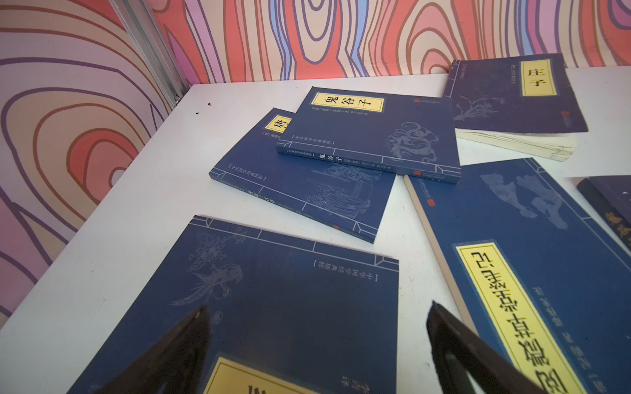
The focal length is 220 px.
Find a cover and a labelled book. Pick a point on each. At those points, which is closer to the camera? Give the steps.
Cover: pixel (340, 194), depth ~ 21.2 cm
Labelled book: pixel (391, 133), depth ~ 24.4 cm
Depths: 21.2 < 24.4
Answer: cover
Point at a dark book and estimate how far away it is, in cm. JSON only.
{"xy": [513, 99], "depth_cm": 26.7}
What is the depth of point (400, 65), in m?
0.39
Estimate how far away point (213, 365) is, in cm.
14.0
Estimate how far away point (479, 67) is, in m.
0.33
